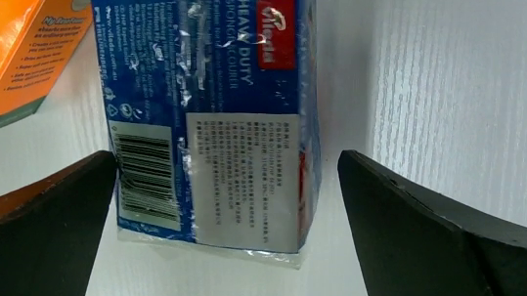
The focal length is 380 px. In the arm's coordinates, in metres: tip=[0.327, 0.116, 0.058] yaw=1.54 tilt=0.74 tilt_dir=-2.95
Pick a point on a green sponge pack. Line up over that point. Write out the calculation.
Green sponge pack: pixel (202, 5)
Where the gripper would land: (225, 158)
Offset right in the picture ≈ -0.003 m
Offset up in the picture ≈ 0.056 m
Picture right, in the arm's axes = (cos(yaw), sin(yaw)) = (cos(1.54), sin(1.54)) = (0.031, 1.000)
Picture up, in the arm's axes = (-sin(yaw), cos(yaw)) = (-1.000, 0.031)
Move = offset right * picture right + offset up * picture up = -0.003 * (0.031, 1.000) + 0.056 * (-1.000, 0.031) = (-0.056, -0.001) m
New position = tip + move = (0.327, 0.116) + (-0.056, -0.001) = (0.271, 0.115) m
Distance to move = sqrt((-0.056)^2 + (-0.001)^2) = 0.056 m
Lined up before moving (within 0.02 m)? 0.056 >= 0.02, so no
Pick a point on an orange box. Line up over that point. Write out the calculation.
Orange box: pixel (7, 15)
Where the gripper would land: (225, 158)
Offset right in the picture ≈ -0.090 m
Offset up in the picture ≈ 0.055 m
Picture right, in the arm's axes = (cos(yaw), sin(yaw)) = (cos(1.54), sin(1.54)) = (0.031, 1.000)
Picture up, in the arm's axes = (-sin(yaw), cos(yaw)) = (-1.000, 0.031)
Move = offset right * picture right + offset up * picture up = -0.090 * (0.031, 1.000) + 0.055 * (-1.000, 0.031) = (-0.058, -0.088) m
New position = tip + move = (0.327, 0.116) + (-0.058, -0.088) = (0.269, 0.028) m
Distance to move = sqrt((-0.058)^2 + (-0.088)^2) = 0.105 m
Lined up before moving (within 0.02 m)? 0.105 >= 0.02, so no
